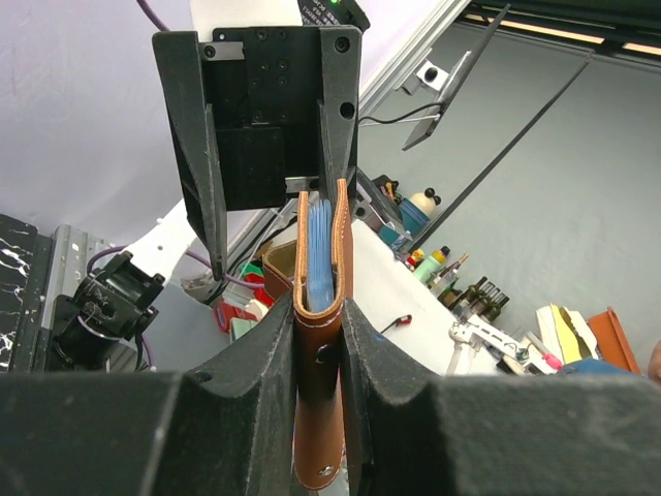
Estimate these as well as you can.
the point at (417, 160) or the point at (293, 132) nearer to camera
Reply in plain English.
the point at (293, 132)
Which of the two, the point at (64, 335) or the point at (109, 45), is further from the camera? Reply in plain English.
The point at (109, 45), I'd say.
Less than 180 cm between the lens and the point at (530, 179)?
Nope
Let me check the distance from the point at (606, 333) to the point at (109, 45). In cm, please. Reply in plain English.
242.5 cm
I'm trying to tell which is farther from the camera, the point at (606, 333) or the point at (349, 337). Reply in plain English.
the point at (606, 333)
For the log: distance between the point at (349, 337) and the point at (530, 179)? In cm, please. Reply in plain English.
About 309.8 cm apart.
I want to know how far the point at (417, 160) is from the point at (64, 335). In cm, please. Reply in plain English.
It comes to 313.1 cm.
